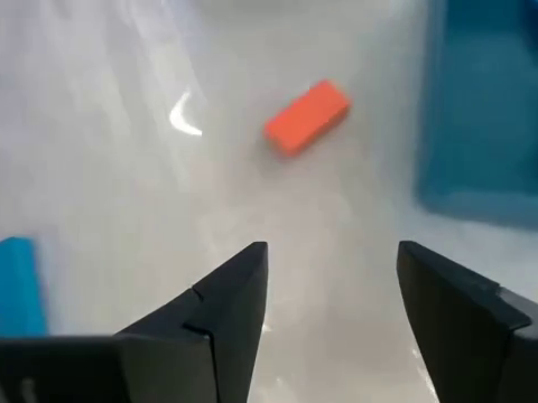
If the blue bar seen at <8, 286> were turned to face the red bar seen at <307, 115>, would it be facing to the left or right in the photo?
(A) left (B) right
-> (B) right
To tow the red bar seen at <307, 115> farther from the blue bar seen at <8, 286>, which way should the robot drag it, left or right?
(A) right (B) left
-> (A) right
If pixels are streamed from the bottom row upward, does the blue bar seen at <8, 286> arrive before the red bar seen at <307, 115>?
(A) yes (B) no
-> (A) yes
